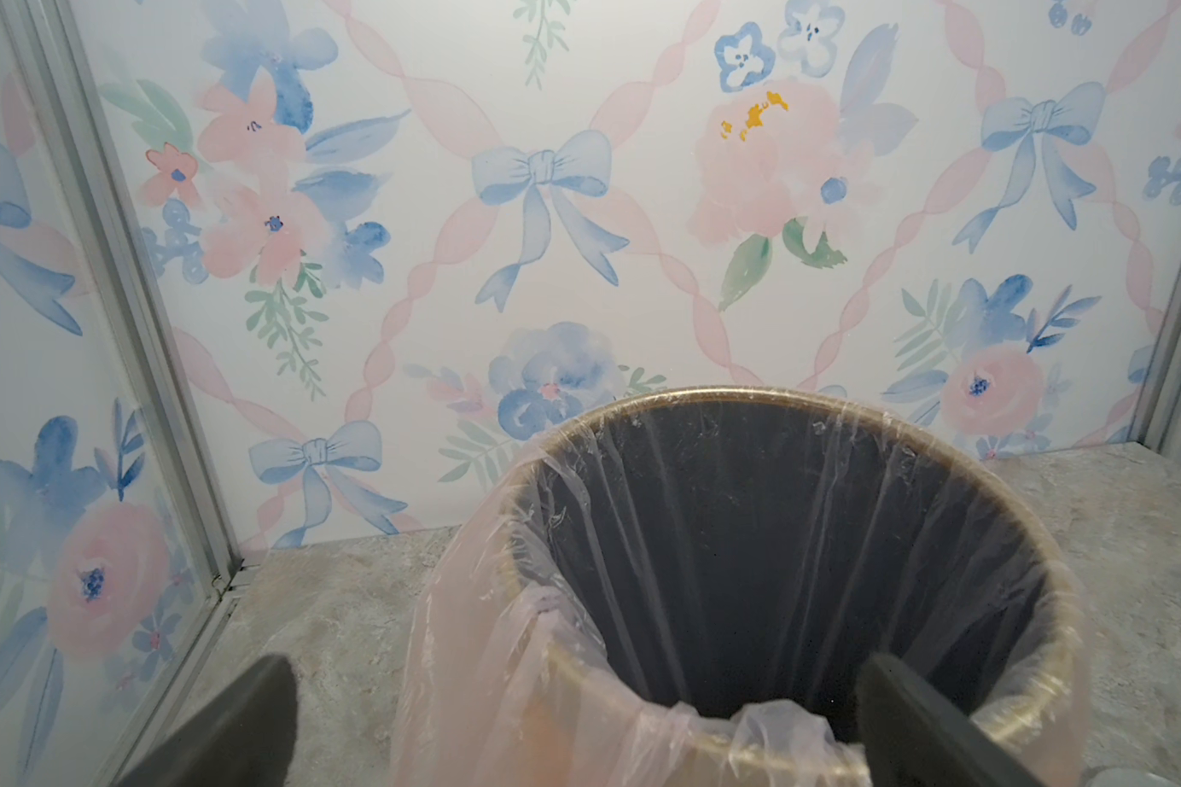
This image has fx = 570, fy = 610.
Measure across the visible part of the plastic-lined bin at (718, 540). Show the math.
Actual size ≈ 23.8 cm
Opposite edges: (415, 621), (1080, 621)
Apparent size = 1080 − 415 = 665 px
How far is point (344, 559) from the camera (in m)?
0.625
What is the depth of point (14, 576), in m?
0.407
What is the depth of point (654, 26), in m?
0.554
